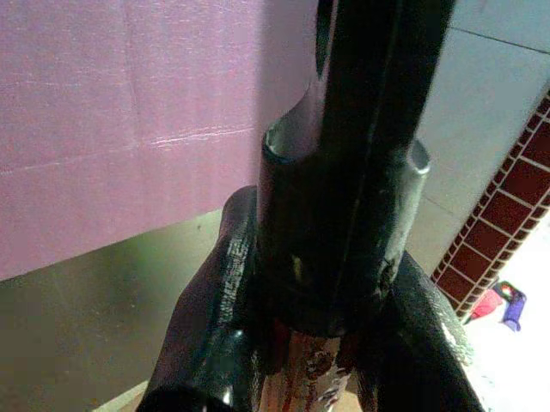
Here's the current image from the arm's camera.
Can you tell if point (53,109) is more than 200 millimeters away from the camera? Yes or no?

Yes.

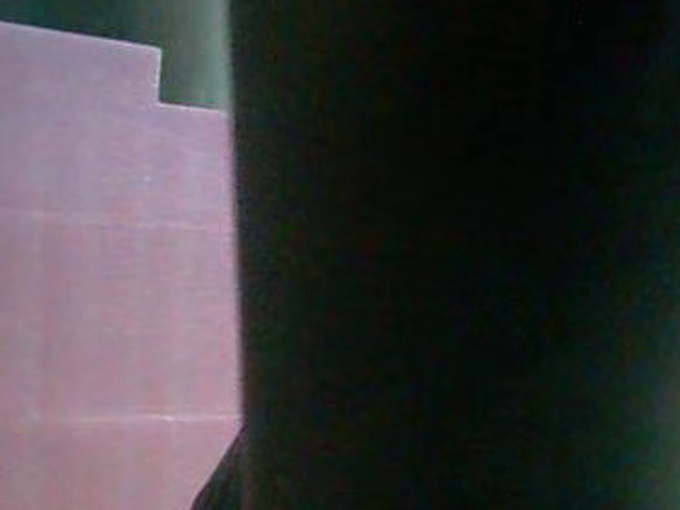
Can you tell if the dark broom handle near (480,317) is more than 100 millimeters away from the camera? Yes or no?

No.

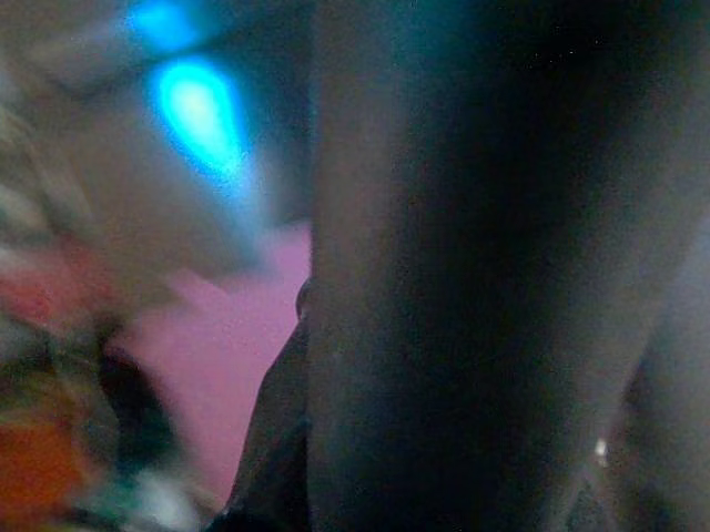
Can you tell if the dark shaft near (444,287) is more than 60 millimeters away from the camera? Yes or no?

No.

